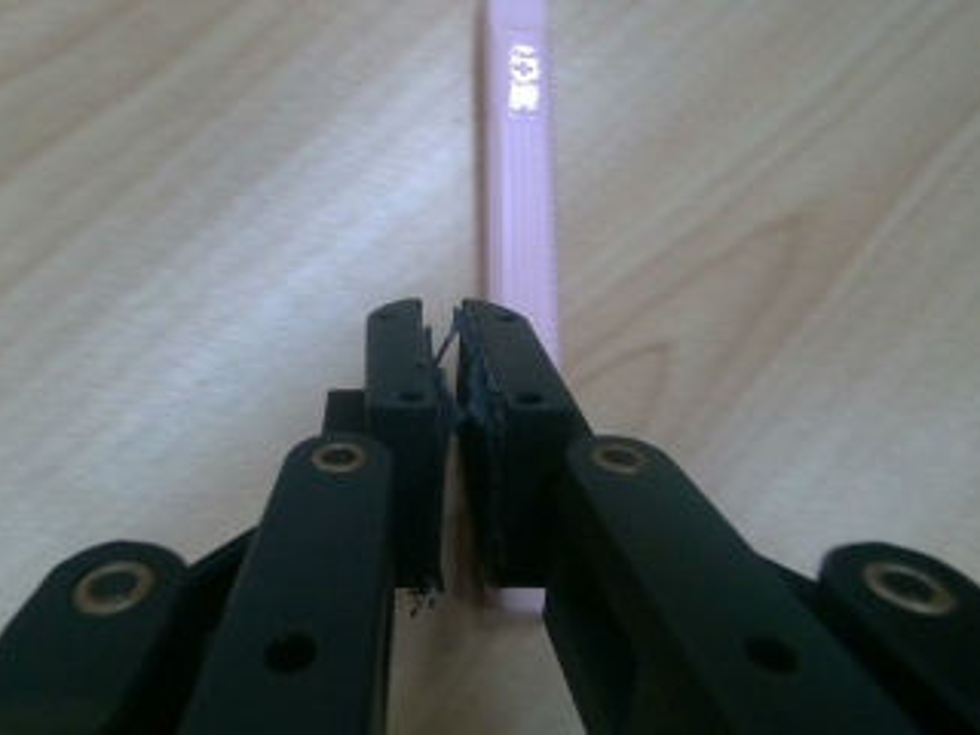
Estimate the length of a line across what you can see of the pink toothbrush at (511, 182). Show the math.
Physical size ~ 1.4 cm
Opposite edges: (481, 183), (552, 181)
Apparent size = sqrt((552 - 481)**2 + (183 - 181)**2) = 71 px
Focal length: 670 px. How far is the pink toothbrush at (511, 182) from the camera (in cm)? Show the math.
Distance from the camera = focal length * physical size / apparent size = 670 * 1.4 / 71 = 13.2 cm
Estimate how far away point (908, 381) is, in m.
0.129
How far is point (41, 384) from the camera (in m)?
0.109
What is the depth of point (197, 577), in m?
0.064
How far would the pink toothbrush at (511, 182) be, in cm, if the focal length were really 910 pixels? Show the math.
Distance from the camera = focal length * physical size / apparent size = 910 * 1.4 / 71 = 17.9 cm
